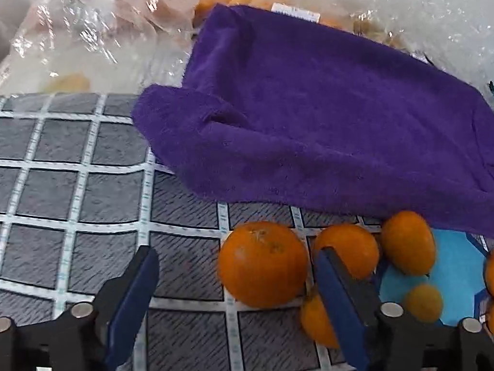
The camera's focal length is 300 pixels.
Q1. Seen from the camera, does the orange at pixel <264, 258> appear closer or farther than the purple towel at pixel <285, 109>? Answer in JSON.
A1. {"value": "closer"}

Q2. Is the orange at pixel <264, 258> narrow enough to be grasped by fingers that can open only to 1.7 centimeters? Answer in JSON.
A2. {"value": false}

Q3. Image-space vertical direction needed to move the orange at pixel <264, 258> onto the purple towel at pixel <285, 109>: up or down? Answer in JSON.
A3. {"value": "up"}

